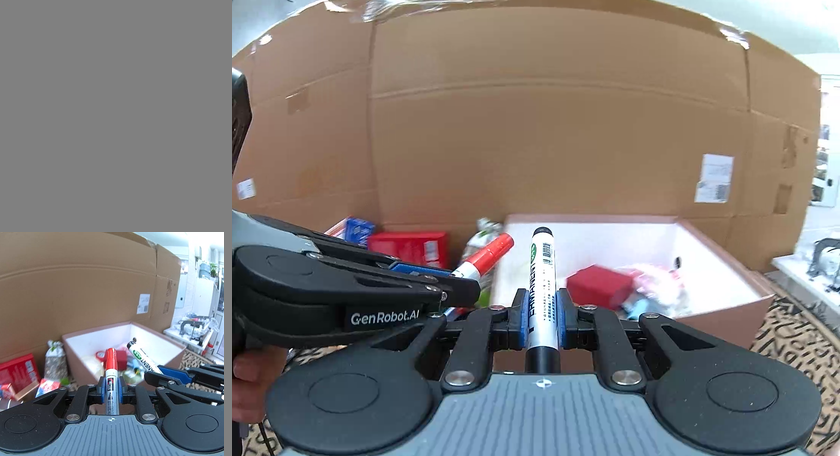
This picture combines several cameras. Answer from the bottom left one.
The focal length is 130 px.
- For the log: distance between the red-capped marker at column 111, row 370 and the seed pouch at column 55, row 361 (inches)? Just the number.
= 9
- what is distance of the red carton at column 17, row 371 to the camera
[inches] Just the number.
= 11
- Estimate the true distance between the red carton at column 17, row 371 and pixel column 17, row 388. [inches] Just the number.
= 2
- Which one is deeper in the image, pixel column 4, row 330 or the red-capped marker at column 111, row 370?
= pixel column 4, row 330
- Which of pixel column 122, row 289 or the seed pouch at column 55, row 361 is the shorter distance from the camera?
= seed pouch at column 55, row 361
